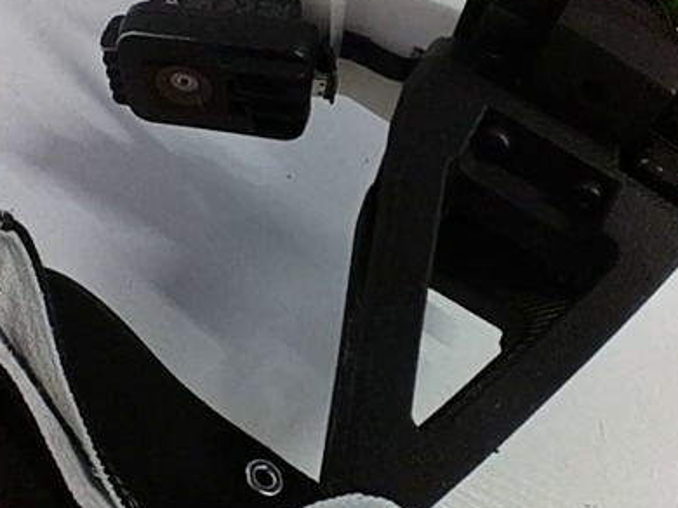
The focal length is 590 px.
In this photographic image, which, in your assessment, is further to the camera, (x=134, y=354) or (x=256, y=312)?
(x=256, y=312)

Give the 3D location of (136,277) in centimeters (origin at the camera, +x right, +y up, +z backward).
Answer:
(-6.4, -0.8, -17.9)

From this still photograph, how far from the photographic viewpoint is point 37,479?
103 mm

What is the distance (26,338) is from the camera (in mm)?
103

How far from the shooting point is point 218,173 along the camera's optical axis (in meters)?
0.217

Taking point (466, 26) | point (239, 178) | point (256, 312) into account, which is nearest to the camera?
point (466, 26)

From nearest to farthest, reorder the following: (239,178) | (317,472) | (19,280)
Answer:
(19,280)
(317,472)
(239,178)

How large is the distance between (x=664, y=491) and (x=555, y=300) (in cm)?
15.7

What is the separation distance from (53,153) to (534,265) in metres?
0.163

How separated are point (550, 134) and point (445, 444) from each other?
61 millimetres

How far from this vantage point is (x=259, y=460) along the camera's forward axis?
12.6cm

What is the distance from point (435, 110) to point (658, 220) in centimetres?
4.8

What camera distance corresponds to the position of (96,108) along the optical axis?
211 mm

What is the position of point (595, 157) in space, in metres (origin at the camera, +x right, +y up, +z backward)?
(0.050, 0.019, -0.107)

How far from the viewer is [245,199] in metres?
0.216

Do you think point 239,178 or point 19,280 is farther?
point 239,178

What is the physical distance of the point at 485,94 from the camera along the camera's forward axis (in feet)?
0.359

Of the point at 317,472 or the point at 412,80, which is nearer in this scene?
the point at 412,80

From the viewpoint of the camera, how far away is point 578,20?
0.098 metres

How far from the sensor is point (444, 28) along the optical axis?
137 millimetres

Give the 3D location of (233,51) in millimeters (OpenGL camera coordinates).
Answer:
(-25, 47, -130)

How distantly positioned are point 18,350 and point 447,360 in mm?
148

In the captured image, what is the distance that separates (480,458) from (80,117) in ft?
0.606
